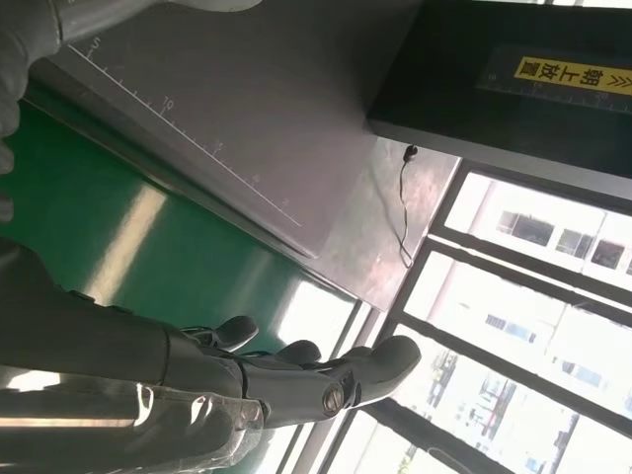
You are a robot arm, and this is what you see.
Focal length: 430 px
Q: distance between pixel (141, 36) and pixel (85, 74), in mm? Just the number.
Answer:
34
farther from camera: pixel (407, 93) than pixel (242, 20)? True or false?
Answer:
True.
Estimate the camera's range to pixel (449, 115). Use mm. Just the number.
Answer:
352
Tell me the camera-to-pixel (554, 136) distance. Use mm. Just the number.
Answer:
311
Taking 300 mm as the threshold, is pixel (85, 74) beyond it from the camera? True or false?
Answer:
False.
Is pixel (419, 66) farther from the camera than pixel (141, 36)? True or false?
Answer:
True.
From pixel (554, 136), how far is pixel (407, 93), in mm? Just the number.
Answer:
125
